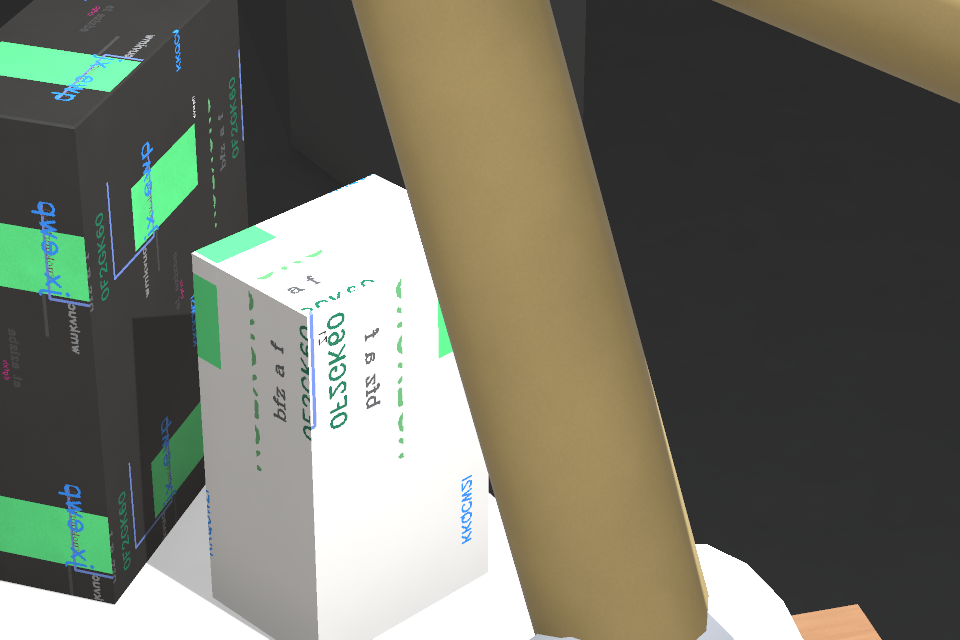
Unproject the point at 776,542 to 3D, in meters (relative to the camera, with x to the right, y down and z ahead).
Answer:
(0.238, 0.179, 2.078)

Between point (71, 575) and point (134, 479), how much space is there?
0.04 m

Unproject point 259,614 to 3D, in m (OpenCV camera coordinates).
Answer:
(-0.084, 0.112, 0.987)

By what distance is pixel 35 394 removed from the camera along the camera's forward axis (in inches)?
37.98

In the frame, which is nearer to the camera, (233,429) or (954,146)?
(233,429)

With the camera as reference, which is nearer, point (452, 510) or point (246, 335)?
point (246, 335)

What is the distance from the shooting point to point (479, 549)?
39.89 inches

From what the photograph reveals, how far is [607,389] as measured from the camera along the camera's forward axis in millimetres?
668

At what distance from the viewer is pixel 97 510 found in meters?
0.98

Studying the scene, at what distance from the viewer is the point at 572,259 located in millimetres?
659

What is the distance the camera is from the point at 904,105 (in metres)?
2.77

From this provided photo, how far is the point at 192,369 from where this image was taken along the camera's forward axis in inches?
40.96

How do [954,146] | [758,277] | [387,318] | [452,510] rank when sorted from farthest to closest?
[954,146]
[758,277]
[452,510]
[387,318]

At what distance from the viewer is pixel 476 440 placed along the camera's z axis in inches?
38.81

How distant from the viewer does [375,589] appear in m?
0.98

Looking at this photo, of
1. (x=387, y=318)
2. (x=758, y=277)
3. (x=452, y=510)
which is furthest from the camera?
(x=758, y=277)

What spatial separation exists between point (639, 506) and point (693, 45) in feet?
7.43

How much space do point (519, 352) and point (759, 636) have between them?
109mm

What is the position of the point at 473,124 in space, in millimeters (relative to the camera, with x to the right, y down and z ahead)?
(-2, -49, 646)

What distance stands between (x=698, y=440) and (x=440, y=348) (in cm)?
127.6

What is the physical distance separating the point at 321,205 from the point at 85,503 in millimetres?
146

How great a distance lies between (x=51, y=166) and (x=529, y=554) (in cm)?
30.2
